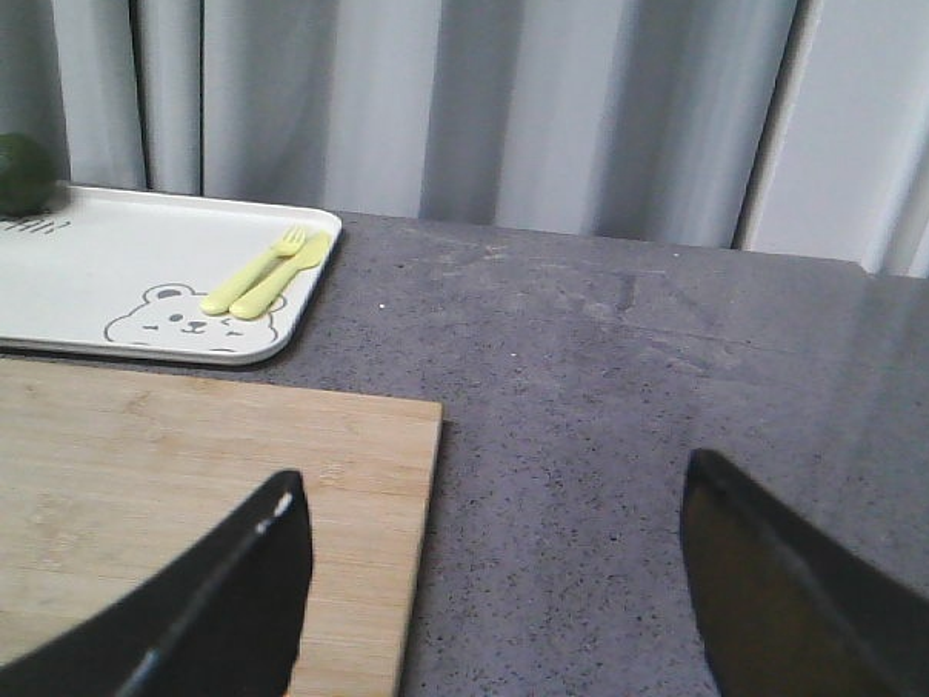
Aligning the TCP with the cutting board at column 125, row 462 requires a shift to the left.
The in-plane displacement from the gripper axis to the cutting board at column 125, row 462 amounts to 19.1 cm to the left and 14.0 cm down.
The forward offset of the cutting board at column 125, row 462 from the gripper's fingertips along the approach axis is 24.1 cm.
